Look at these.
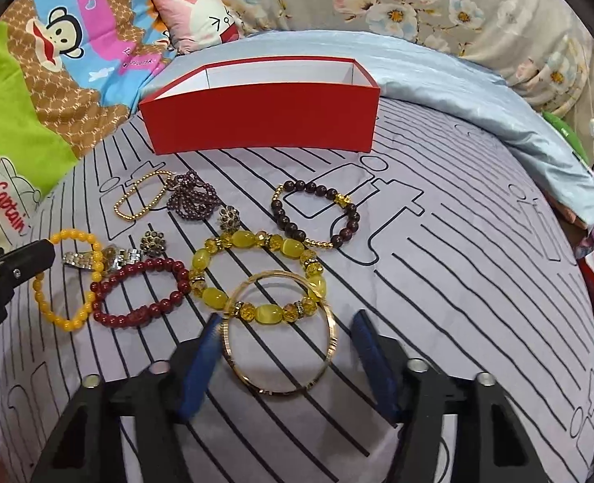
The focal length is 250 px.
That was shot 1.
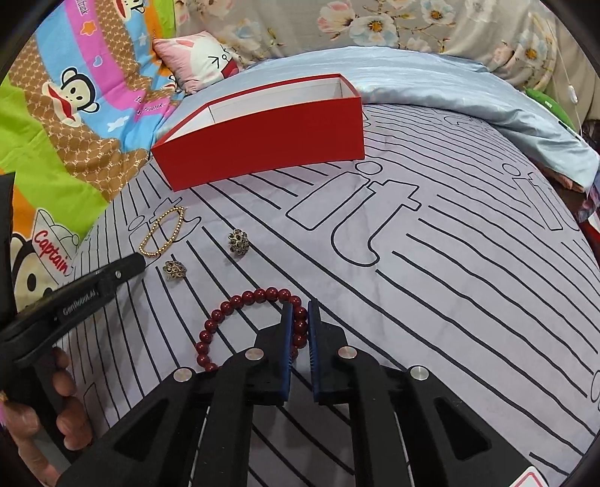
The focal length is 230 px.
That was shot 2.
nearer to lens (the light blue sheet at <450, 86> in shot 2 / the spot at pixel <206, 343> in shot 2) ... The spot at pixel <206, 343> in shot 2.
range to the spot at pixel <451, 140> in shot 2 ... 8.6 inches.
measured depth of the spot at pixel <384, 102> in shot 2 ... 12.4 inches.
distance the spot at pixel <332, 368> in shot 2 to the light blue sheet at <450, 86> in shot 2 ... 21.5 inches.
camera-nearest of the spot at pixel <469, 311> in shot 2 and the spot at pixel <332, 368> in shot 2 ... The spot at pixel <332, 368> in shot 2.
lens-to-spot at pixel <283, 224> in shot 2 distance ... 7.0 inches.
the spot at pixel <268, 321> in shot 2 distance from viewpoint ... 5.1 inches.
